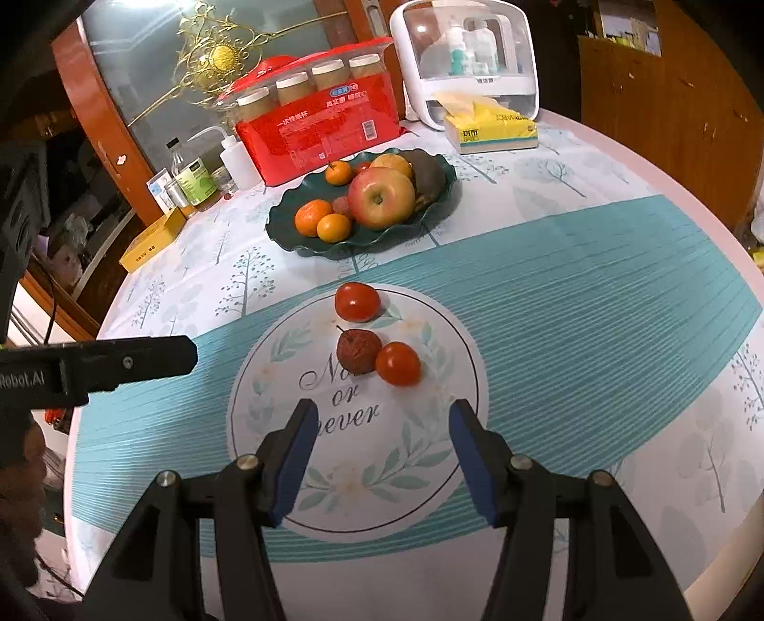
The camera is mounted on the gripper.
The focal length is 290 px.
Operator: For a viewer looking at a mirror reflection of this photo, which item sits on the left-hand side, the big red tomato near (x=357, y=301) or the yellow tissue pack?
Robot: The yellow tissue pack
Operator: After rotating the photo 90 degrees clockwise, is the wrinkly dark red fruit near (x=358, y=351) higher or lower than the yellow tissue pack?
Robot: Higher
Operator: Were both items moved onto the same ray from the camera without changing their distances, which would be the occluded one, the yellow tissue pack or the small red tomato near (x=397, y=363)?
Robot: The yellow tissue pack
Operator: In top-left-origin pixel coordinates, would checking whether the y of the small red tomato near (x=397, y=363) is below the y of the apple numerically return true?
Robot: No
Operator: If the camera faces along -z, as in OpenGL, which would have the smaller z coordinate, the small red tomato near (x=397, y=363) or the yellow tissue pack?
Robot: The yellow tissue pack
